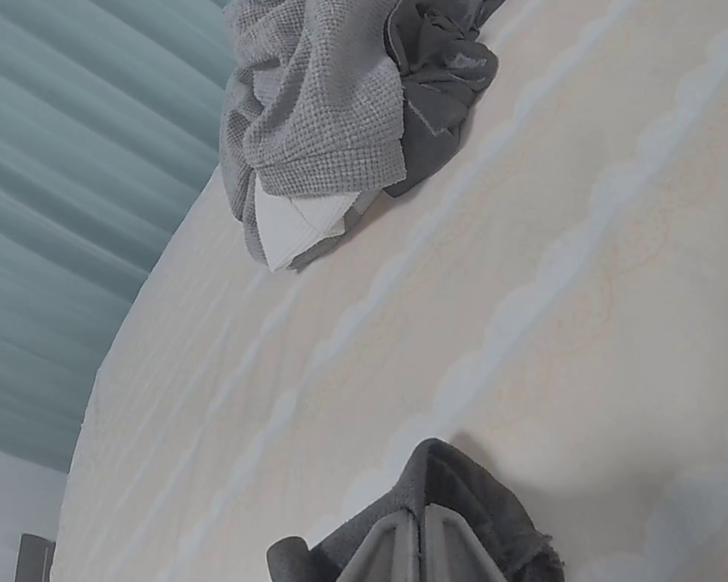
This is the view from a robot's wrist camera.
(1) Depth reading at the point at (178, 337)? (in centimetres) No need to be exact. Reply in plain English.
Solution: About 46 cm.
(2) Not the pixel distance, the real one: how far is the point at (178, 337) from the point at (661, 242)? (in centimetres) No need to be exact. Reply in plain English.
Solution: Roughly 49 cm.
(3) Next: the point at (208, 490) or the point at (434, 528), which is closer to the camera? Reply in plain English.
Solution: The point at (434, 528) is the nearer one.
